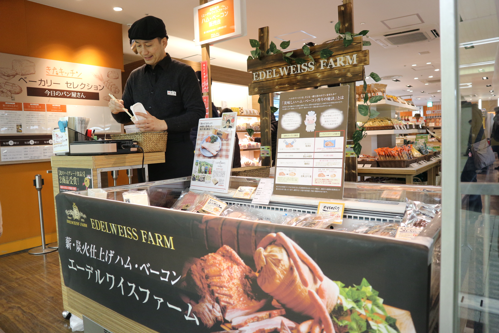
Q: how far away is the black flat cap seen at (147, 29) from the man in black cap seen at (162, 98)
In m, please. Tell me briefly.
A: About 0.43 meters apart.
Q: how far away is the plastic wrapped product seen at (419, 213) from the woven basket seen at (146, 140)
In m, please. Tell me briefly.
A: About 1.52 meters apart.
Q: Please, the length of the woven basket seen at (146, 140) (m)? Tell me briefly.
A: 0.32 meters.
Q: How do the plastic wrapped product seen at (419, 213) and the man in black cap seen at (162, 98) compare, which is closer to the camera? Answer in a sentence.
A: The plastic wrapped product is nearer.
